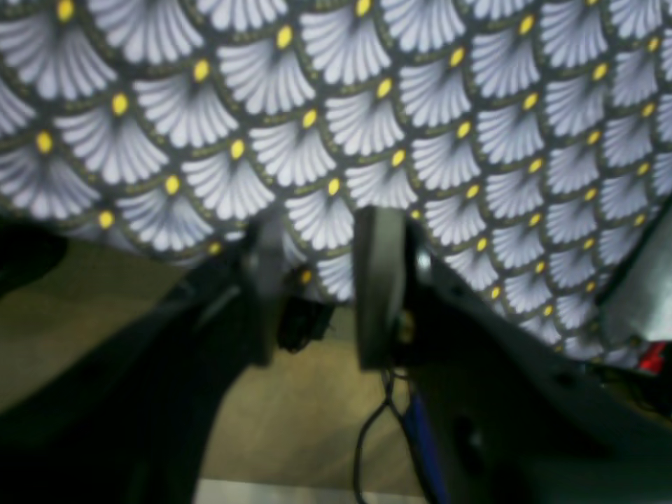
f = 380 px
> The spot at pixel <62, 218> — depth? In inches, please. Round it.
That's 5in.
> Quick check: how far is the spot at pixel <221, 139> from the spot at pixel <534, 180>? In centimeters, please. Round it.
13cm or so.
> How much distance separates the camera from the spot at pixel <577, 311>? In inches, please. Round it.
Roughly 8in from the viewpoint.
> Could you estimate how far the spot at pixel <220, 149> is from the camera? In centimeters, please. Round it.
The depth is 13cm.
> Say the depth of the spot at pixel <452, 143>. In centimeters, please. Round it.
15cm.
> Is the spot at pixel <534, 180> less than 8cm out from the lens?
no
